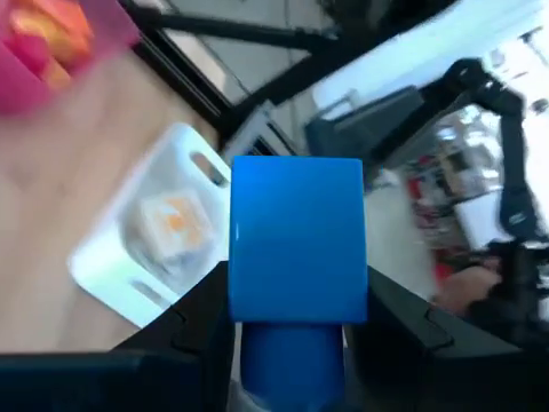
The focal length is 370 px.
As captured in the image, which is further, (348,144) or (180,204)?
(348,144)

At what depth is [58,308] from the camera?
291mm

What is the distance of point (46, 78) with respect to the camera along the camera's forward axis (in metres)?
0.322

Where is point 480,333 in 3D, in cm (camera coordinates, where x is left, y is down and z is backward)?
(-3.6, 2.2, -6.6)

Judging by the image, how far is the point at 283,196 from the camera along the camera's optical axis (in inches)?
3.33

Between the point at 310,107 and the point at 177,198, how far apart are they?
346.7 cm

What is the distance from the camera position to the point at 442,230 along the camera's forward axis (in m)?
4.636

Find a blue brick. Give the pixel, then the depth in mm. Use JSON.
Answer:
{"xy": [300, 234], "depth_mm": 83}

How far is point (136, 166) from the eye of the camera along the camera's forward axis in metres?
0.432

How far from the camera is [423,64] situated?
335.6 centimetres

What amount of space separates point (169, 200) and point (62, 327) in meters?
0.158

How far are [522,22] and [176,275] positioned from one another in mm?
3758

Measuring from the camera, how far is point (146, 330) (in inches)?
2.55

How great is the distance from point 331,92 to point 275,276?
147.94 inches

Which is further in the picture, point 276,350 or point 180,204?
point 180,204

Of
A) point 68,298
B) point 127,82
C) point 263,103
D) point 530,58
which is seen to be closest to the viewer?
point 68,298

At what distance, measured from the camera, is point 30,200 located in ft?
1.005

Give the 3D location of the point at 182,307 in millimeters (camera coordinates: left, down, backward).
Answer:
(19, 20, -73)
